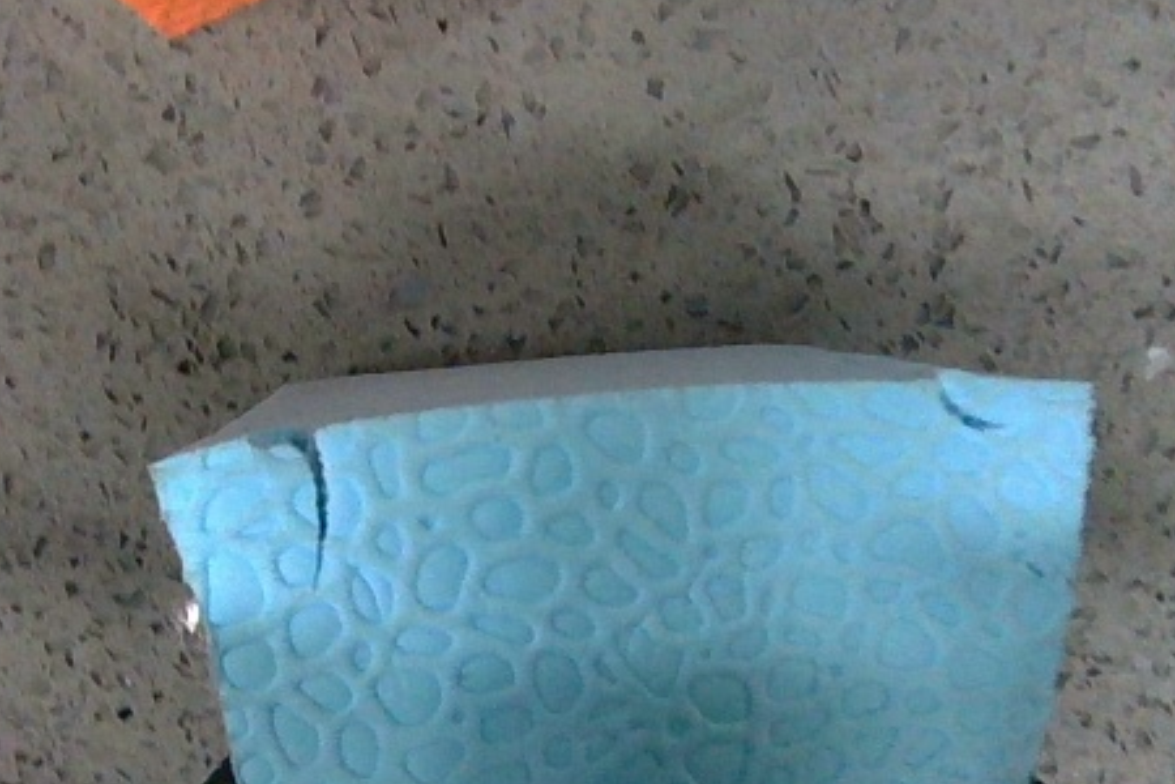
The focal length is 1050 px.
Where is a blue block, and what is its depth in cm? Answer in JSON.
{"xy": [638, 672], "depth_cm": 6.7}
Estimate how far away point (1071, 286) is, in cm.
12.8
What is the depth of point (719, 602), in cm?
6.6
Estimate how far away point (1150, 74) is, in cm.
12.4
